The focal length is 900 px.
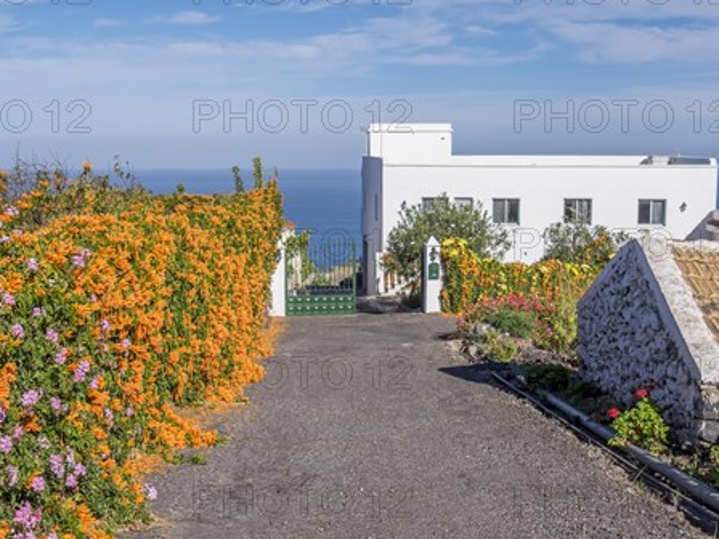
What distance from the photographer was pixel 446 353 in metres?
15.6

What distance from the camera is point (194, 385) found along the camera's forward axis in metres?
10.4

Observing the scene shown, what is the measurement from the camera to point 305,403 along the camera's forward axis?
36.9 ft

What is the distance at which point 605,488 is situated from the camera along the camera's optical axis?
25.8 feet

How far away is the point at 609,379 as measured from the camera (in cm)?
1050

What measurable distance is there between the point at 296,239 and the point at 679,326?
48.7 feet

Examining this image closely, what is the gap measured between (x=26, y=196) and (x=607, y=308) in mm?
6719

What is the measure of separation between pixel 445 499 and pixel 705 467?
240 cm

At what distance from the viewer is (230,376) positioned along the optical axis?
11.6 m

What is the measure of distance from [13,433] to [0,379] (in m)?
0.39

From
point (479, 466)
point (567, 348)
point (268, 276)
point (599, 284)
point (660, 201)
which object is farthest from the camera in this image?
point (660, 201)

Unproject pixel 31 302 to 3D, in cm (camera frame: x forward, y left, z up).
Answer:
(551, 202, -20)

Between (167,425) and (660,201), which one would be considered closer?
(167,425)

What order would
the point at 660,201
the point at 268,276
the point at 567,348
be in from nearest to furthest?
the point at 567,348 → the point at 268,276 → the point at 660,201

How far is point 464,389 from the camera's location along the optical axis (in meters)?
12.4

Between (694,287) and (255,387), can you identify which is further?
(255,387)

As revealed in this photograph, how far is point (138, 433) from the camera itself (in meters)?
7.88

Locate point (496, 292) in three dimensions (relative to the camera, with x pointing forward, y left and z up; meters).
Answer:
(22.55, -3.43, -0.58)

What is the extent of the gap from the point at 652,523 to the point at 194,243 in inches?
216

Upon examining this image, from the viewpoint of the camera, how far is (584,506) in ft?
24.3

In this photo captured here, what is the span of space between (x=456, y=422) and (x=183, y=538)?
179 inches

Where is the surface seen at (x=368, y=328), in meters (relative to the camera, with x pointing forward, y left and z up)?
(19.28, -0.19, -1.26)

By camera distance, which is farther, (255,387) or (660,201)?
(660,201)
